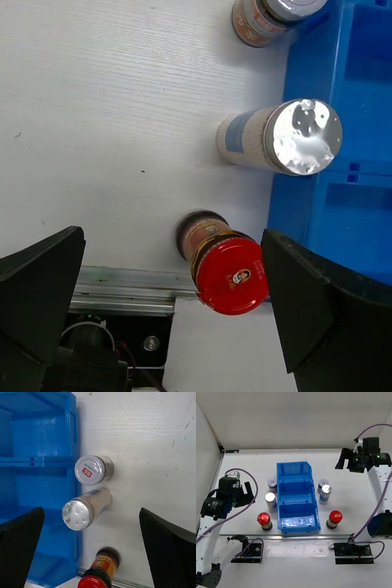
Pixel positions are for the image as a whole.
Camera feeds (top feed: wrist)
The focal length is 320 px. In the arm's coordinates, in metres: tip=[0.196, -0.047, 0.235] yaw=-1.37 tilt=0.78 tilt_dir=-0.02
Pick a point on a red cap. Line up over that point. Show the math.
Red cap: pixel (230, 274)
Spot straight below the gripper: (137, 188)
Error right in the picture ≈ 0.065 m
Error up in the picture ≈ -0.058 m
Picture right, in the arm's axes = (cos(yaw), sin(yaw)) = (cos(-1.37), sin(-1.37)) = (0.199, -0.980)
Picture up, in the arm's axes = (-sin(yaw), cos(yaw)) = (0.980, 0.199)
Move = error right * picture right + error up * picture up = 0.065 * (0.199, -0.980) + (-0.058) * (0.980, 0.199) = (-0.044, -0.075) m
Goal = tip + move = (0.196, -0.047) + (-0.044, -0.075) = (0.152, -0.122) m
Length of the move = sqrt((-0.044)^2 + (-0.075)^2) = 0.087 m
Lined up to begin with (within 0.02 m)? 0.087 >= 0.02, so no
